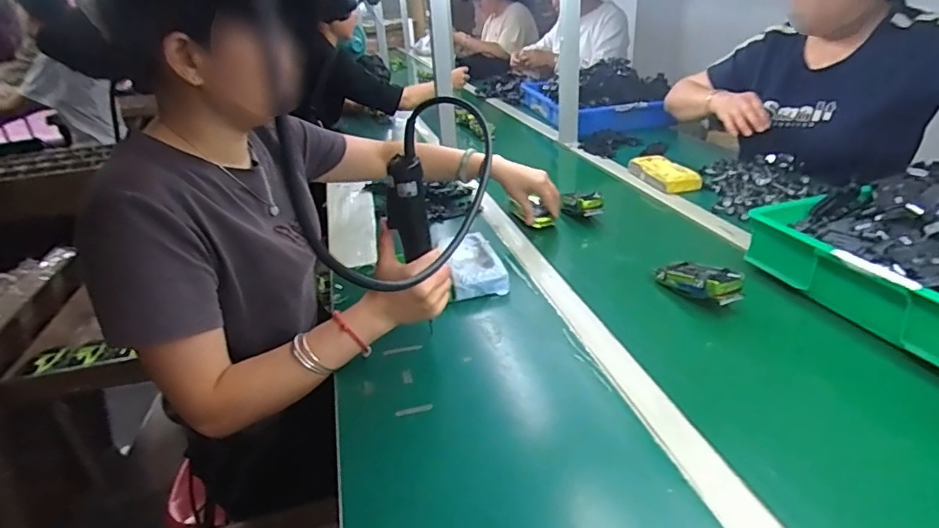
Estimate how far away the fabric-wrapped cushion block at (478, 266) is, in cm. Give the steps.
Edge pixels: (477, 232), (477, 298)
Physical span ≈ 10.3 cm
Span in the image = 298 - 232 = 66 px
Focal length ≈ 530 px
Distance from the camera = focal length * physical span / span in the image = 530 * 10.3 / 66 = 82.7 cm
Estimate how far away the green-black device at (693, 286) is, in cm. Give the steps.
Edge pixels: (655, 271), (743, 293)
Physical span ≈ 12.5 cm
Span in the image = sqrt((743 - 655)^2 + (293 - 271)^2) = 91 px
Distance from the camera = focal length * physical span / span in the image = 530 * 12.5 / 91 = 72.8 cm
